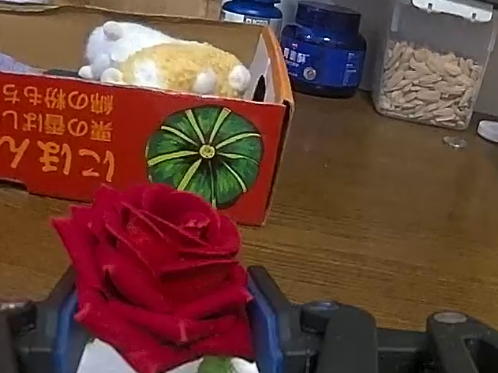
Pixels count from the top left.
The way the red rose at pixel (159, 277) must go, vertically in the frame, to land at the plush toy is up.
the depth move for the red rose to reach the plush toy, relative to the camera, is farther
